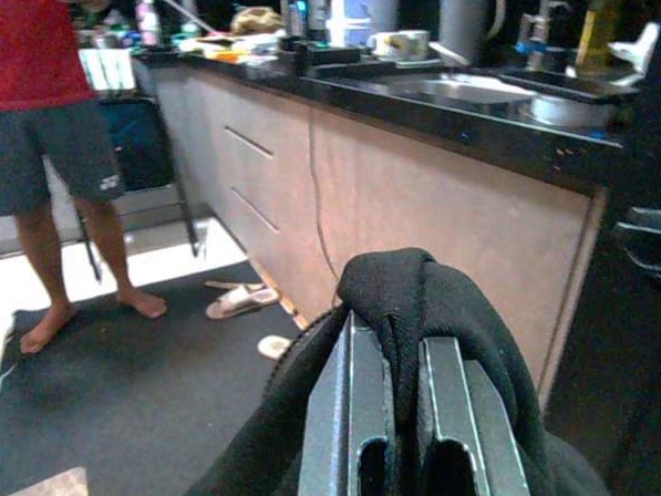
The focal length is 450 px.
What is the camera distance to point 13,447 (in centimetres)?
96.0

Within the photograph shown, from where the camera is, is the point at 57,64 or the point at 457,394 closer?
the point at 457,394

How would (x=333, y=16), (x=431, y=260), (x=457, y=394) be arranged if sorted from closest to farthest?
(x=457, y=394), (x=431, y=260), (x=333, y=16)

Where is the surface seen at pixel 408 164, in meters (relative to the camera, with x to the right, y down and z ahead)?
(0.129, -0.139, 0.752)

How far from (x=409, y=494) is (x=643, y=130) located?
0.43 m

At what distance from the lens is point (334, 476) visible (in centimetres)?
6.1

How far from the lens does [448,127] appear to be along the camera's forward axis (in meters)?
0.63

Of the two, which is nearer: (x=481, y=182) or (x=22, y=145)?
(x=481, y=182)

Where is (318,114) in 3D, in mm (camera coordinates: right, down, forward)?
(-26, -284, 962)

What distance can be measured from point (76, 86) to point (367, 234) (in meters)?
0.81

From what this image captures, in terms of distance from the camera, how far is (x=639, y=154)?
39.1cm

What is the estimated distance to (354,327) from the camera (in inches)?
3.34

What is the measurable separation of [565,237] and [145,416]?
37.02 inches

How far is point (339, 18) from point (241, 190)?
0.61m

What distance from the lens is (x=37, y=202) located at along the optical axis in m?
1.13

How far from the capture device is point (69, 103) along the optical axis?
1.09m

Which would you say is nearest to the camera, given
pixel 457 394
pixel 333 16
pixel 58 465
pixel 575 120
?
pixel 457 394

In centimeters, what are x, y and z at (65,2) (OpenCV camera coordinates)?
(-61.8, -57.3, 105.2)

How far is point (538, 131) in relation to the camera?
0.51 meters

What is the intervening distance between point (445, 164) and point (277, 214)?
662mm

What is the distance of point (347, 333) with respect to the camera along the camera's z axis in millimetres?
83

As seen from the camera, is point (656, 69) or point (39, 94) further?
point (39, 94)
